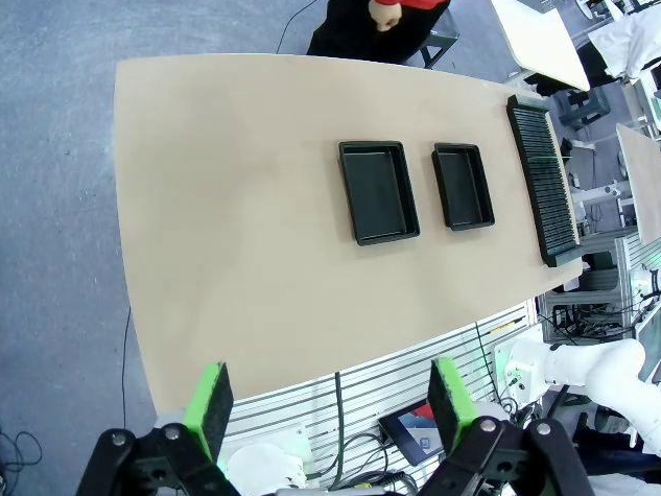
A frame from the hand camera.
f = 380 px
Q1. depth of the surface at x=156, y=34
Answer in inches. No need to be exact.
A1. 53 in

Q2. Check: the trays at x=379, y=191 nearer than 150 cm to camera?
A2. Yes

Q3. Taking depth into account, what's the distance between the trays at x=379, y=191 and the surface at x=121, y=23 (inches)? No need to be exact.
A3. 58 in

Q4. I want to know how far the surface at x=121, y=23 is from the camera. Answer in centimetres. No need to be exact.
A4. 128 cm

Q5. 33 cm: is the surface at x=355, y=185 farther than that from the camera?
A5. Yes

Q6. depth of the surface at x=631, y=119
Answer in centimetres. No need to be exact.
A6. 380 cm

